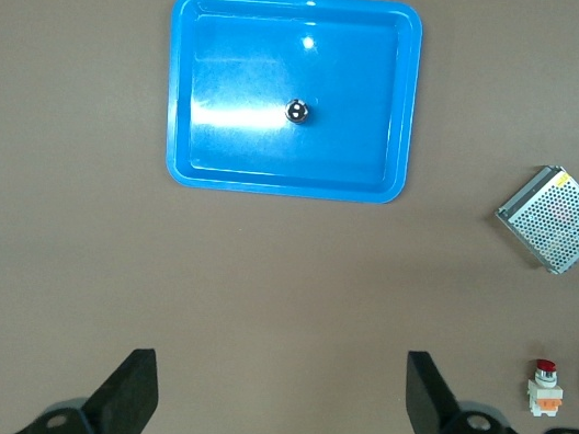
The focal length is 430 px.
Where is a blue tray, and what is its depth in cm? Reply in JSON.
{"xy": [252, 53], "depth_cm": 59.3}
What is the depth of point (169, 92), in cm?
58.6
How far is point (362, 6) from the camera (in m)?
0.553
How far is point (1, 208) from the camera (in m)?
0.641
